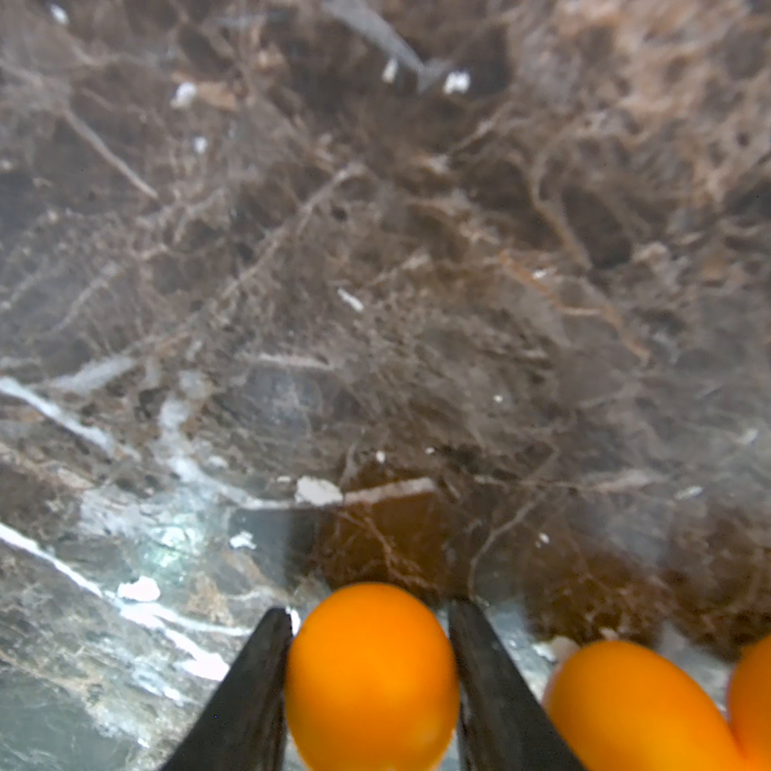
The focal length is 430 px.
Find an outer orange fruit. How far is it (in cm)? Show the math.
Position in the image: (371, 686)
Edge pixels: (286, 677), (457, 677)
Size in the image = 457 - 286 = 171 px
Physical size ≈ 3.1 cm
Distance from the camera = focal length * physical size / size in the image = 430 * 3.1 / 171 = 7.8 cm
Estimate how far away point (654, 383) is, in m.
0.071
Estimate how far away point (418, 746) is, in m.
0.073
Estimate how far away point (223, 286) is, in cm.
7.5
